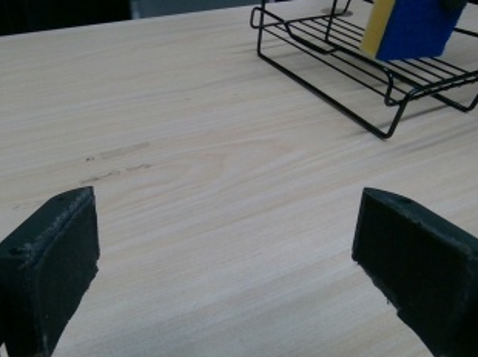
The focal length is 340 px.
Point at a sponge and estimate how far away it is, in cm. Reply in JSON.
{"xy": [410, 26], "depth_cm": 30.0}
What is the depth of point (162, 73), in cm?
37.1
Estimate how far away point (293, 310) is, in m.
0.175
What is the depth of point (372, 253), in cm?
9.3
